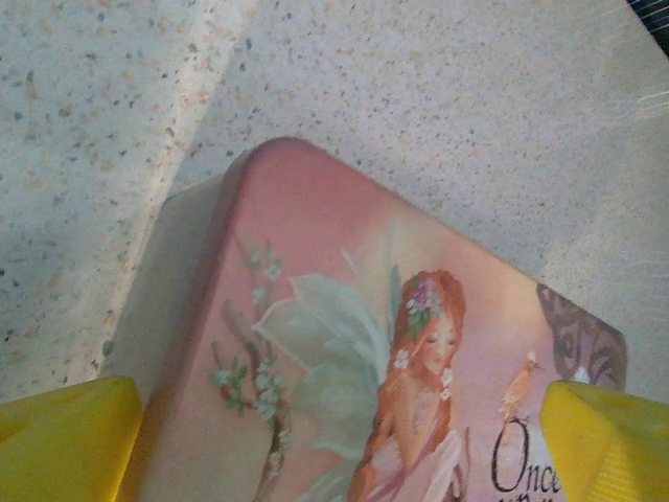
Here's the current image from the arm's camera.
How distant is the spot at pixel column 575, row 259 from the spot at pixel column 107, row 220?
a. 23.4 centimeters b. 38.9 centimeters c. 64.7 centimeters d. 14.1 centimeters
b

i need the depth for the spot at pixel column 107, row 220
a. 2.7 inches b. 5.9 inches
b

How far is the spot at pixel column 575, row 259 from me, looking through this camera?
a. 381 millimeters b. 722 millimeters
a

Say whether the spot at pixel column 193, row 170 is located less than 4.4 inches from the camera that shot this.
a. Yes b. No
b

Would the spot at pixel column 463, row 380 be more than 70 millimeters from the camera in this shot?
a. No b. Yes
b

